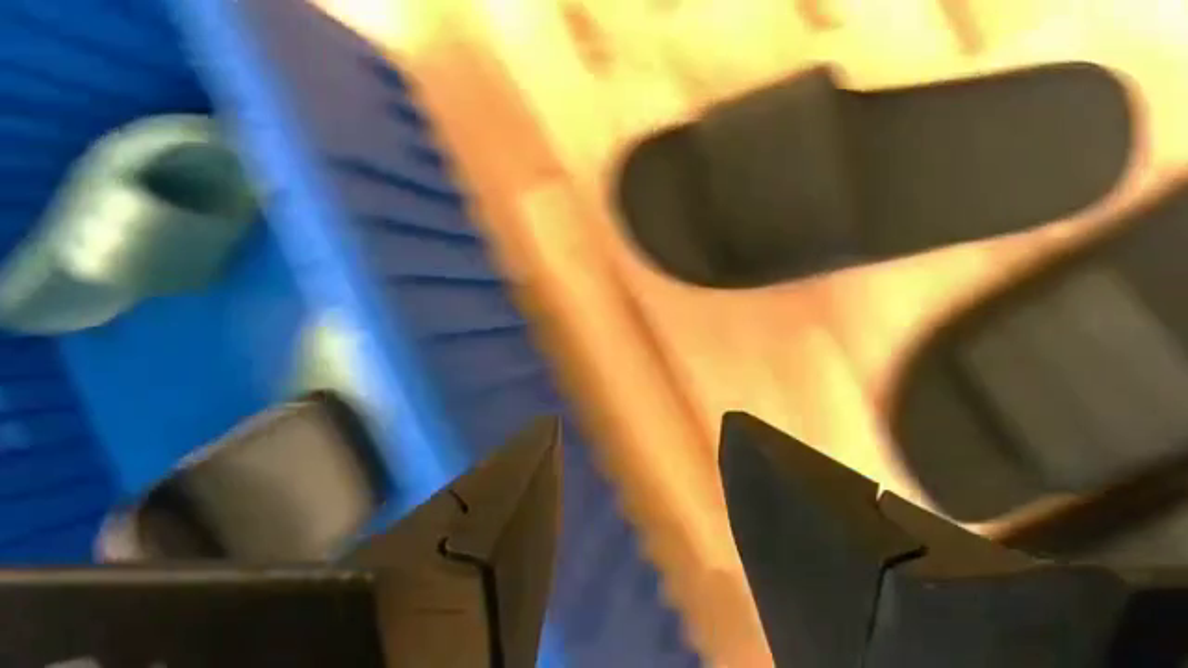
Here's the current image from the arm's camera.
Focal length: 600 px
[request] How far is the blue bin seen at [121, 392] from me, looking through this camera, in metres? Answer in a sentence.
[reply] Along the camera's viewing axis, the blue bin seen at [121, 392] is 0.498 m out.
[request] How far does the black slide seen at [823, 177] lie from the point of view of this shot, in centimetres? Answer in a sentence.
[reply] The depth of the black slide seen at [823, 177] is 31.6 cm.
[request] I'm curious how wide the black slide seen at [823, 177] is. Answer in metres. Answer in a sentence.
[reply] The black slide seen at [823, 177] is roughly 0.086 m across.
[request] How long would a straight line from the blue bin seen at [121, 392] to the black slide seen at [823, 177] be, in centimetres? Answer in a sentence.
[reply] The Euclidean distance from the blue bin seen at [121, 392] to the black slide seen at [823, 177] measures 56.5 cm.
